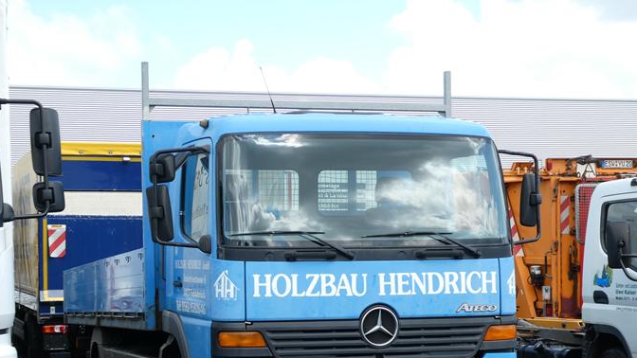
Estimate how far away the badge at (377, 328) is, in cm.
818.3
